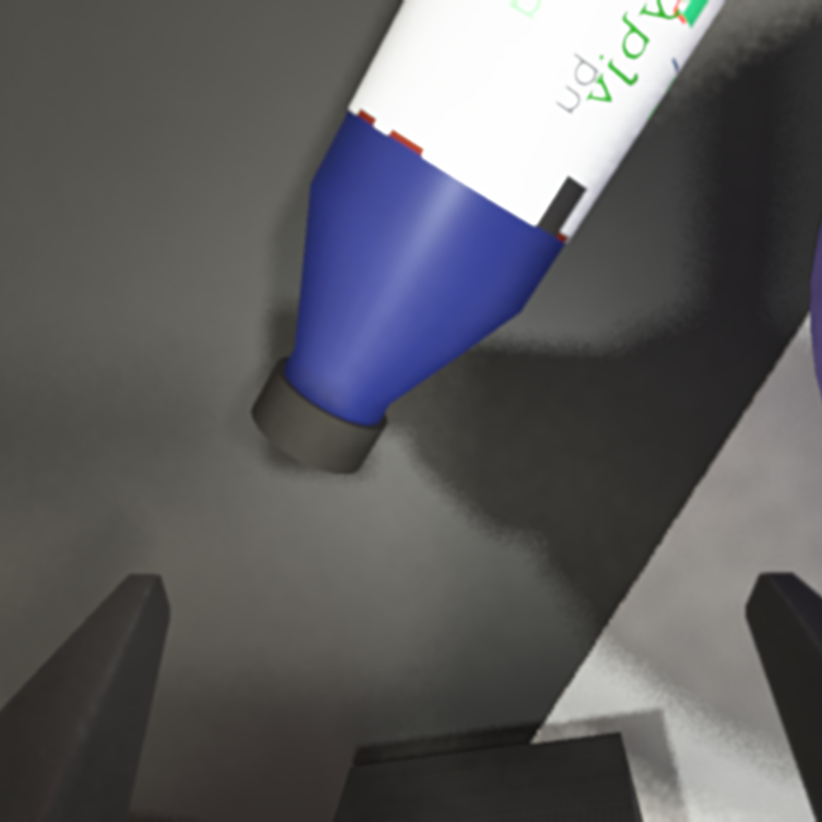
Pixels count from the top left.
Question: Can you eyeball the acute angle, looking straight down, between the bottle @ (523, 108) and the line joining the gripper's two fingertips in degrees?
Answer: 59

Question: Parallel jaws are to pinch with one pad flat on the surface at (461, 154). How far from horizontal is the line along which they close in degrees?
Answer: 88

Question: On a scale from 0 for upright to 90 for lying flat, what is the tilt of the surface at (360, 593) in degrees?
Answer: 90

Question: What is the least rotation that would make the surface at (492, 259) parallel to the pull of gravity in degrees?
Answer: 54

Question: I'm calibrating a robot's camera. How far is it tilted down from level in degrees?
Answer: 73

